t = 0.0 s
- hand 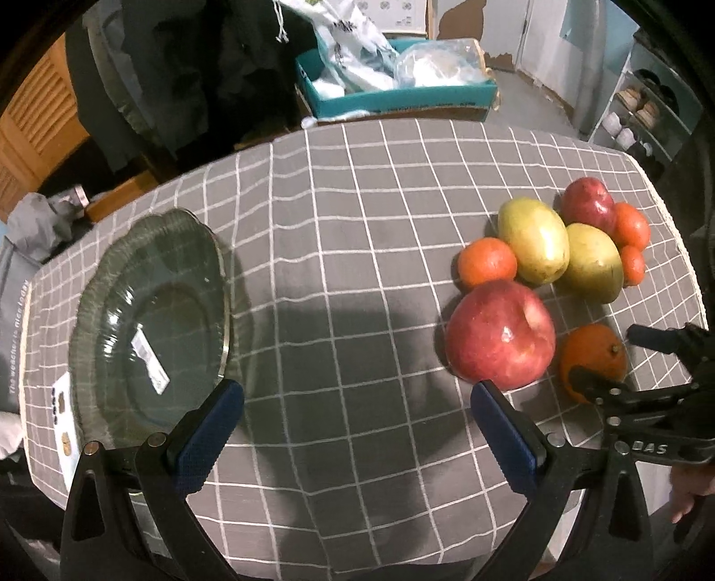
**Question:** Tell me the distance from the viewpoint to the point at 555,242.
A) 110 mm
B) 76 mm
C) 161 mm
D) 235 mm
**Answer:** C) 161 mm

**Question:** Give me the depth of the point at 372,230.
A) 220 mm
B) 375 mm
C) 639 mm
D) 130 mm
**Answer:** A) 220 mm

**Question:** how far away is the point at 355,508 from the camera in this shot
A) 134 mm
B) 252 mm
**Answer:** A) 134 mm

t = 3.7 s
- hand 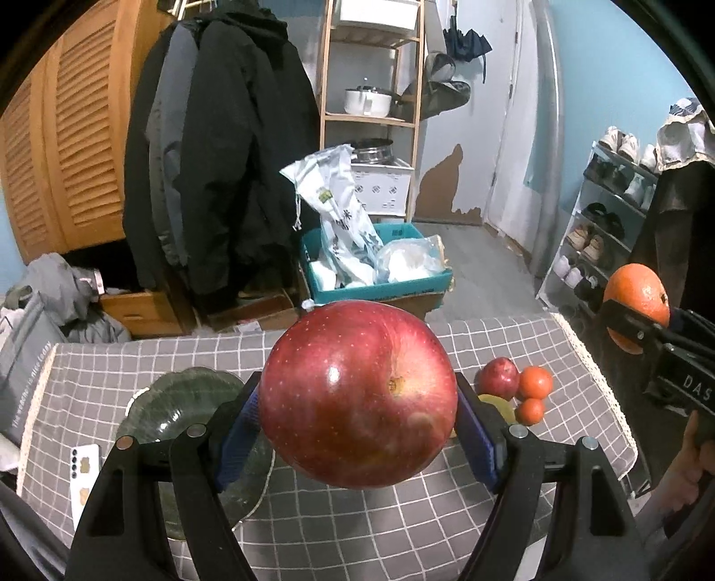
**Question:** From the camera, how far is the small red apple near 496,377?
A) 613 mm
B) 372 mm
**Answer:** B) 372 mm

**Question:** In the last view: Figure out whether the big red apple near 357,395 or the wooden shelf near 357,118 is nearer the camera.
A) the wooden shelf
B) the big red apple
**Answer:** B) the big red apple

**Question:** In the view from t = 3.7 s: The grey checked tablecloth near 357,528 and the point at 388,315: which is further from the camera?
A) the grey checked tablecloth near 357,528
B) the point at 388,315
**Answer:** A) the grey checked tablecloth near 357,528

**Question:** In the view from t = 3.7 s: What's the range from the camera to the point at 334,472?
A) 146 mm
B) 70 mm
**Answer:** B) 70 mm

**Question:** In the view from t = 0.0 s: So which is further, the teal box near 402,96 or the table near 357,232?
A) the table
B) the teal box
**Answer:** B) the teal box

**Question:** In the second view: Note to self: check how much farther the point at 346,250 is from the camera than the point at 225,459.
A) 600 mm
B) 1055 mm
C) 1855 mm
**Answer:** A) 600 mm

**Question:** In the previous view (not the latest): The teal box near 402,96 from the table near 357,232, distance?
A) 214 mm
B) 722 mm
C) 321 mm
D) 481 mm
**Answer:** C) 321 mm

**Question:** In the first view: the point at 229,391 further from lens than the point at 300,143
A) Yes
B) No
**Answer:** B) No

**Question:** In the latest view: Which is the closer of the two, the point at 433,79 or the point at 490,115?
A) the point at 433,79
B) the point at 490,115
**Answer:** A) the point at 433,79

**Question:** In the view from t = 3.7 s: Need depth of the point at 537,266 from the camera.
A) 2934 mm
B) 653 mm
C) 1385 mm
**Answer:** C) 1385 mm

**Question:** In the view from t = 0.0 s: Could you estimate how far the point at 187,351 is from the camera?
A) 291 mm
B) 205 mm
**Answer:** B) 205 mm

